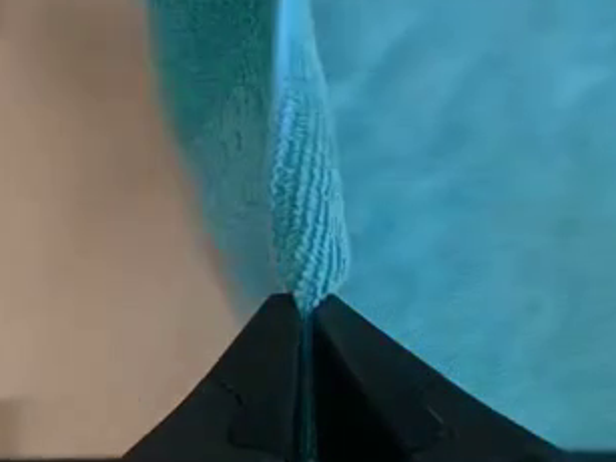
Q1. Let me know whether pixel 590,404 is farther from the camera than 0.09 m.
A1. yes

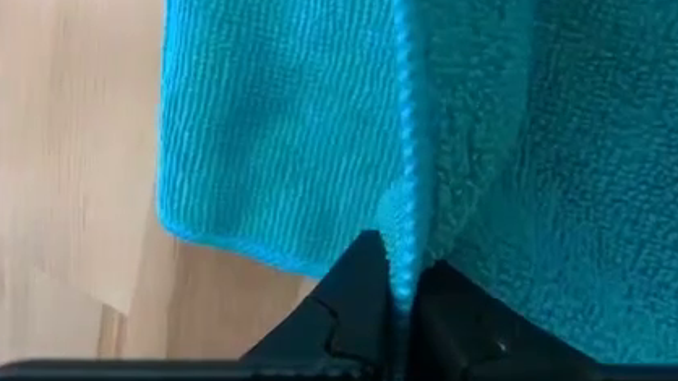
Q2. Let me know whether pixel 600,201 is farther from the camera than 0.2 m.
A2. no

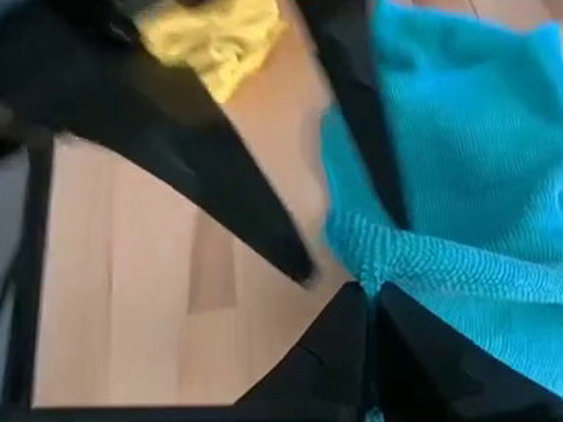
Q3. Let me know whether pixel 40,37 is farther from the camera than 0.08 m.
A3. yes

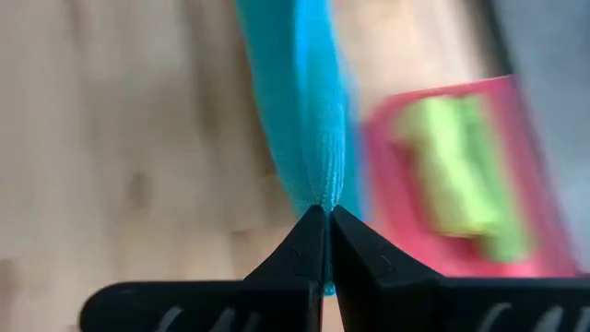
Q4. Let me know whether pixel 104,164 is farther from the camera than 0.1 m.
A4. yes

